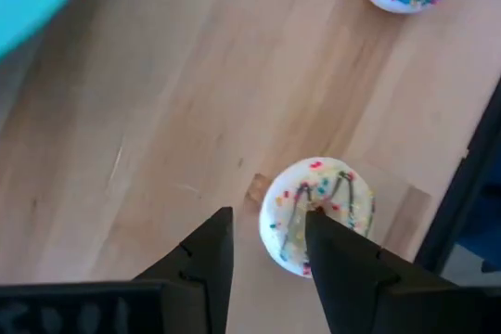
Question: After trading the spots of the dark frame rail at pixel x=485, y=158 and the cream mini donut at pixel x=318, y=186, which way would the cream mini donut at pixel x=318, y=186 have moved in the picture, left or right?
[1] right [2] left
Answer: 1

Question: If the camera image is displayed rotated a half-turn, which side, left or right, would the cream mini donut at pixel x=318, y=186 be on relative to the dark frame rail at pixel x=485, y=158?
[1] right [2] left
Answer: 1

